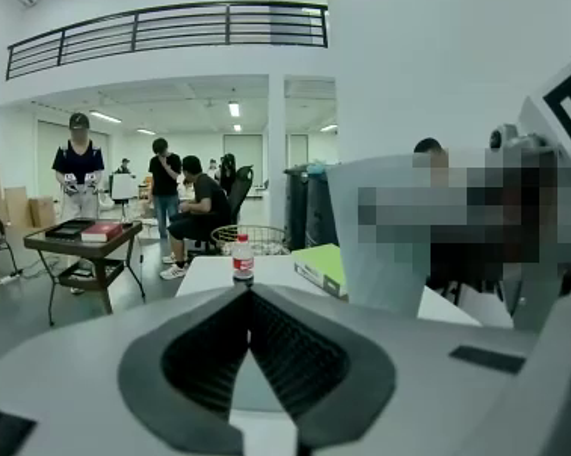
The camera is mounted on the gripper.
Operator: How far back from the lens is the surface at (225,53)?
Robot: The surface at (225,53) sits about 8.1 feet away.
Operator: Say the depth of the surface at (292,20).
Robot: That's 8.6 feet.
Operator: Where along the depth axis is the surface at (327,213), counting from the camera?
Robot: Close to 5.5 feet.
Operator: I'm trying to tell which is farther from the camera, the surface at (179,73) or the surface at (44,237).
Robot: The surface at (179,73), I'd say.
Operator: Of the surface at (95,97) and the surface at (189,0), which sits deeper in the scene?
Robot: I think the surface at (95,97).
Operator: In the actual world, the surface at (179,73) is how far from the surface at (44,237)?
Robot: Around 8.8 feet, point to point.
